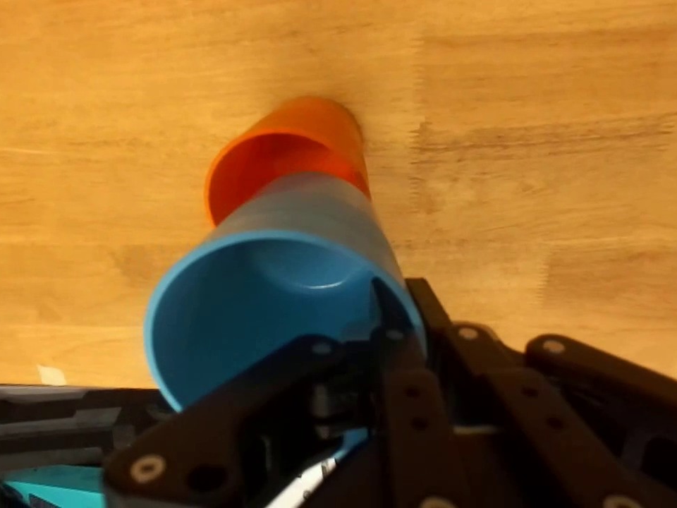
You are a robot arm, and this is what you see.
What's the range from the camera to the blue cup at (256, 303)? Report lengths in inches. 8.0 inches or so.
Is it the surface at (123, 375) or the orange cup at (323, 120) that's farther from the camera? The surface at (123, 375) lies farther out.
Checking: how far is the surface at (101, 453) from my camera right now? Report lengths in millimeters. That's 843 millimeters.
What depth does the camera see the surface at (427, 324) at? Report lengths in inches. Its depth is about 5.5 inches.
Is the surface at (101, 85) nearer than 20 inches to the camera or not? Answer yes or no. yes
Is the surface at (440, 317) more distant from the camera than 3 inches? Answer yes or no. yes
